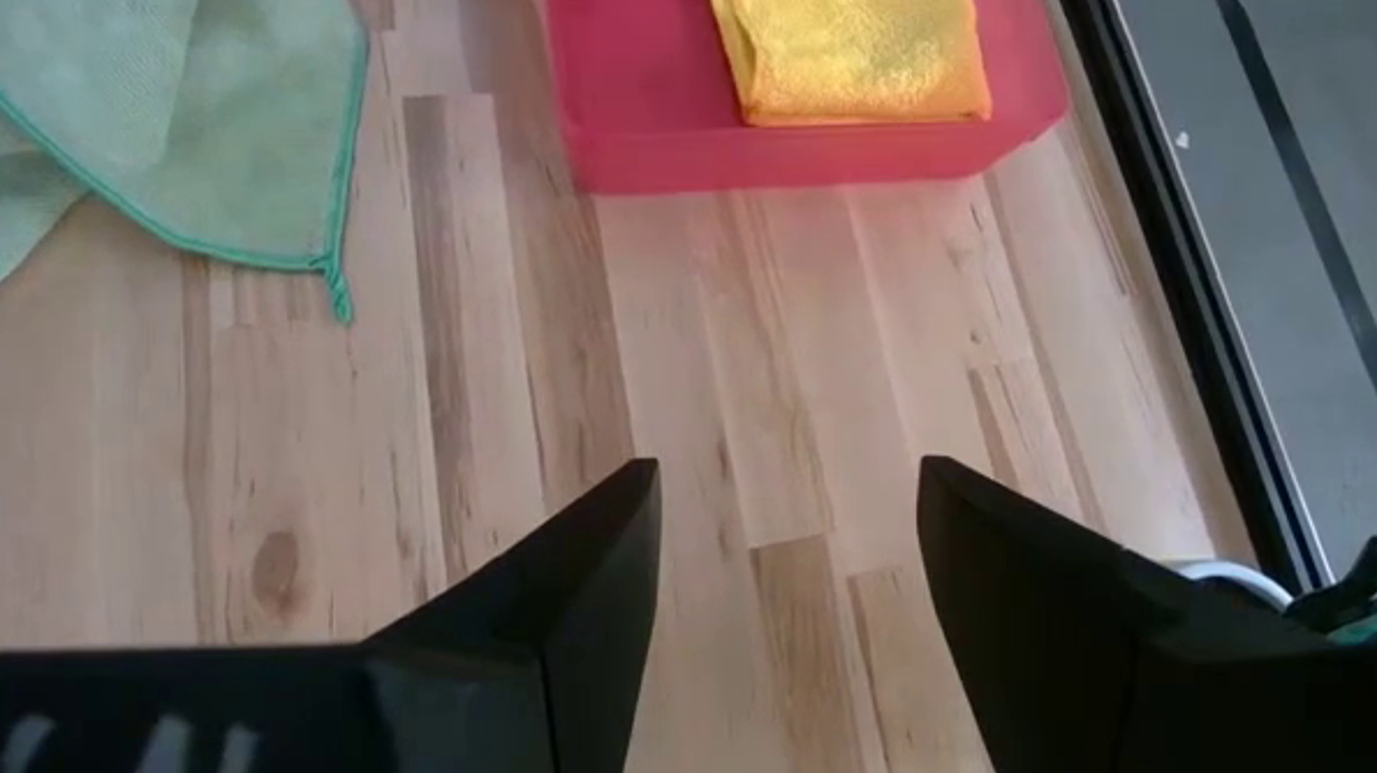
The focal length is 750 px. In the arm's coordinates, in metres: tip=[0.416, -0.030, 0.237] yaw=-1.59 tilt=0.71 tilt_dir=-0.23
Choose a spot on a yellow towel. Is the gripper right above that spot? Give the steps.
Yellow towel: at (843, 12)
Where the gripper would land: (654, 576)
Offset right in the image ≈ 0.092 m
Offset up in the image ≈ 0.307 m
Image right, in the arm's axes = (cos(yaw), sin(yaw)) = (cos(-1.59), sin(-1.59)) = (-0.019, -1.000)
Image up, in the arm's axes = (-sin(yaw), cos(yaw)) = (1.000, -0.019)
Move = offset right × image right + offset up × image up = 0.092 × (-0.019, -1.000) + 0.307 × (1.000, -0.019) = (0.305, -0.098) m
Target = tip + move = (0.416, -0.030) + (0.305, -0.098) = (0.721, -0.128) m
Distance to move = √(0.305² + (-0.098)²) = 0.320 m
Lined up (within 0.02 m)? 0.320 ≥ 0.02, so no
